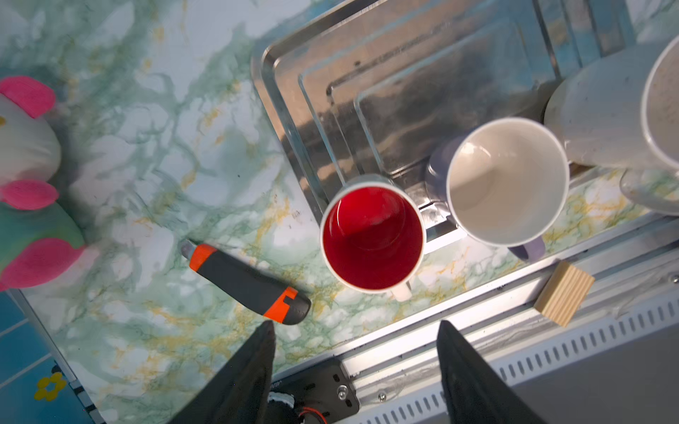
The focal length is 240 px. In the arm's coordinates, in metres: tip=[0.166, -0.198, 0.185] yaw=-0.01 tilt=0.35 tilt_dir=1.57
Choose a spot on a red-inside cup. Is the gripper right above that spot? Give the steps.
Red-inside cup: pixel (373, 239)
Where the gripper would land: (351, 227)
Gap right in the image ≈ 0.025 m
Gap up in the image ≈ -0.013 m
Image right, in the arm's axes = (cos(yaw), sin(yaw)) = (cos(-0.01), sin(-0.01)) = (1.000, -0.010)
Image up, in the arm's axes = (-sin(yaw), cos(yaw)) = (0.010, 1.000)
Move = gap right × image right + gap up × image up = 0.025 × (1.000, -0.010) + (-0.013) × (0.010, 1.000) = (0.025, -0.013) m
New position = tip + move = (0.166, -0.198) + (0.025, -0.013) = (0.191, -0.211) m
Distance to move = √(0.025² + (-0.013)²) = 0.028 m
Lined up (within 0.02 m)? 0.028 ≥ 0.02, so no
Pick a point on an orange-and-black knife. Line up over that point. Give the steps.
Orange-and-black knife: pixel (250, 284)
Where the gripper would land: (351, 227)
Gap right in the image ≈ -0.114 m
Gap up in the image ≈ -0.060 m
Image right, in the arm's axes = (cos(yaw), sin(yaw)) = (cos(-0.01), sin(-0.01)) = (1.000, -0.010)
Image up, in the arm's axes = (-sin(yaw), cos(yaw)) = (0.010, 1.000)
Move = gap right × image right + gap up × image up = -0.114 × (1.000, -0.010) + (-0.060) × (0.010, 1.000) = (-0.115, -0.059) m
New position = tip + move = (0.166, -0.198) + (-0.115, -0.059) = (0.051, -0.257) m
Distance to move = √((-0.115)² + (-0.059)²) = 0.129 m
Already lined up (within 0.02 m)? 0.129 ≥ 0.02, so no
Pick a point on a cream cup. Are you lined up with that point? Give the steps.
Cream cup: pixel (603, 121)
Where the gripper would land: (351, 227)
Gap right in the image ≈ 0.192 m
Gap up in the image ≈ 0.094 m
Image right, in the arm's axes = (cos(yaw), sin(yaw)) = (cos(-0.01), sin(-0.01)) = (1.000, -0.010)
Image up, in the arm's axes = (-sin(yaw), cos(yaw)) = (0.010, 1.000)
Move = gap right × image right + gap up × image up = 0.192 × (1.000, -0.010) + 0.094 × (0.010, 1.000) = (0.193, 0.092) m
New position = tip + move = (0.166, -0.198) + (0.193, 0.092) = (0.359, -0.106) m
Distance to move = √(0.193² + 0.092²) = 0.214 m
Lined up (within 0.02 m)? 0.214 ≥ 0.02, so no
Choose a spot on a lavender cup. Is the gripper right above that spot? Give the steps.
Lavender cup: pixel (507, 181)
Where the gripper would land: (351, 227)
Gap right in the image ≈ 0.150 m
Gap up in the image ≈ 0.048 m
Image right, in the arm's axes = (cos(yaw), sin(yaw)) = (cos(-0.01), sin(-0.01)) = (1.000, -0.010)
Image up, in the arm's axes = (-sin(yaw), cos(yaw)) = (0.010, 1.000)
Move = gap right × image right + gap up × image up = 0.150 × (1.000, -0.010) + 0.048 × (0.010, 1.000) = (0.150, 0.046) m
New position = tip + move = (0.166, -0.198) + (0.150, 0.046) = (0.316, -0.152) m
Distance to move = √(0.150² + 0.046²) = 0.157 m
Lined up (within 0.02 m)? 0.157 ≥ 0.02, so no
